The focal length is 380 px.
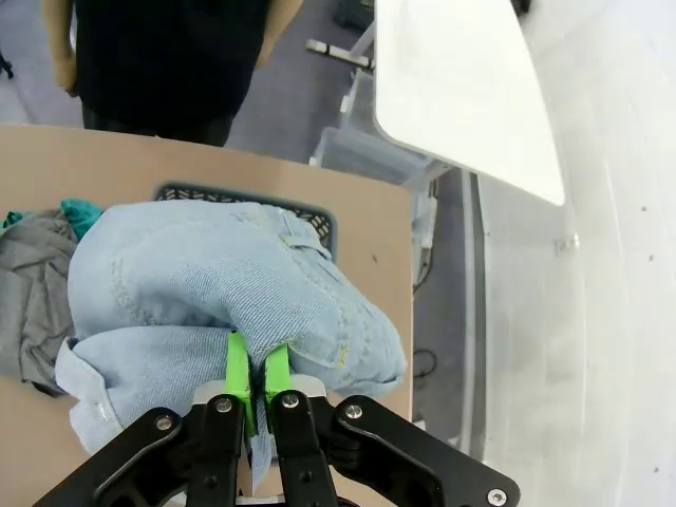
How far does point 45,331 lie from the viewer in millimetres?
358

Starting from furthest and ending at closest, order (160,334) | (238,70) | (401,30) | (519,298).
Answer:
1. (519,298)
2. (401,30)
3. (238,70)
4. (160,334)

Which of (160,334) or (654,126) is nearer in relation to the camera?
(160,334)

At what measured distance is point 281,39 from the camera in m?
1.72

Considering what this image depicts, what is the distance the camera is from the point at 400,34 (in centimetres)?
79.7

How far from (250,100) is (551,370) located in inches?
68.24

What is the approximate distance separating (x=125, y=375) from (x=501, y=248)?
6.048 ft

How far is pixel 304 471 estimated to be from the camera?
0.254 feet

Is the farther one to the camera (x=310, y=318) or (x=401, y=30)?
(x=401, y=30)

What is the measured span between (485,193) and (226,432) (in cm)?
200.9

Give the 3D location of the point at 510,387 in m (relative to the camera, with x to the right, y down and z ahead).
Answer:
(0.785, 0.574, 1.554)

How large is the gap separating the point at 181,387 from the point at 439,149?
2.385ft

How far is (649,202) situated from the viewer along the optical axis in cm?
102.2

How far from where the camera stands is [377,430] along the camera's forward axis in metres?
0.09

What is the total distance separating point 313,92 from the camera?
172.1cm

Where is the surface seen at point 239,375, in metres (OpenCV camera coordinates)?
(-0.031, 0.036, 0.114)

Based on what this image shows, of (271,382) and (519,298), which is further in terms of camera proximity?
(519,298)

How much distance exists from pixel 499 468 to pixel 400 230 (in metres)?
1.47

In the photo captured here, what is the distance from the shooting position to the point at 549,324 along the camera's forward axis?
141.2 cm

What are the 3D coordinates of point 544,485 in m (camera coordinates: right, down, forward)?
(0.863, 0.937, 1.237)

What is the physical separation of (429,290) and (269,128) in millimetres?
1025

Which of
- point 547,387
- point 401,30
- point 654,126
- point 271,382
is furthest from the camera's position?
point 547,387

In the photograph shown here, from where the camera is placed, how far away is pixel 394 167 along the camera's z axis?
1.69 metres
